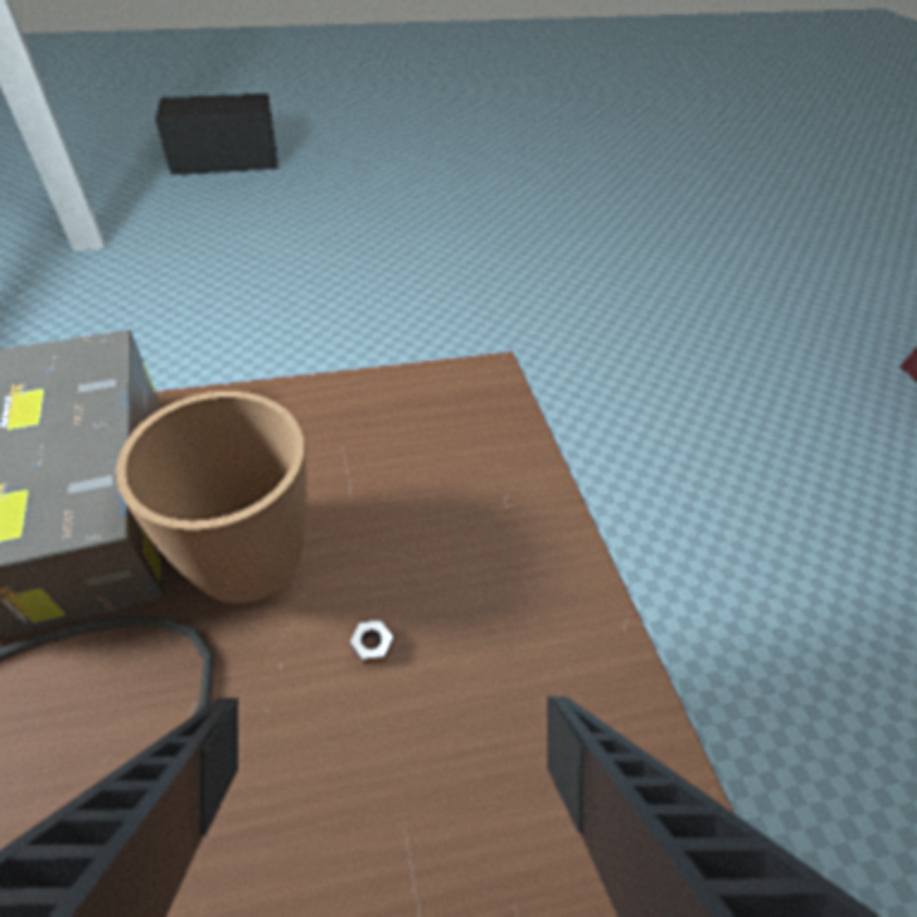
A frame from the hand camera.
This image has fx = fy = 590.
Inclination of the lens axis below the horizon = 49 deg
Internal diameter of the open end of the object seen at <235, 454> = 3.2in
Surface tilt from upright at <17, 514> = 90 deg
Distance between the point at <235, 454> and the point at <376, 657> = 5.6in
